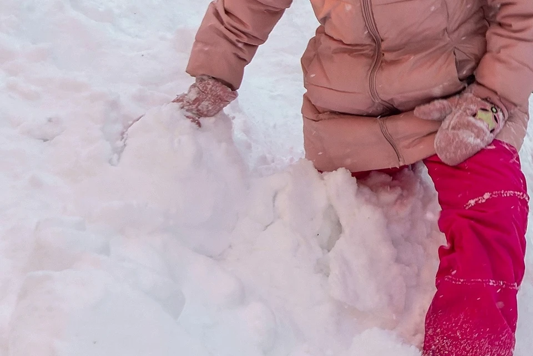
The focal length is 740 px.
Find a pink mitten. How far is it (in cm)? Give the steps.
Position in the image: (463, 124)
Endpoints: (437, 132), (507, 112)
Apparent size = √((507 - 437)² + (132 - 112)²) = 73 px
Physical size ≈ 12.0 cm
Depth = focal length · physical size / apparent size = 740 · 12.0 / 73 = 121.6 cm
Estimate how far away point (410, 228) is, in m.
1.31
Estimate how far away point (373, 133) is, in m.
1.32
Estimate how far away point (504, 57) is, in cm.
121.5
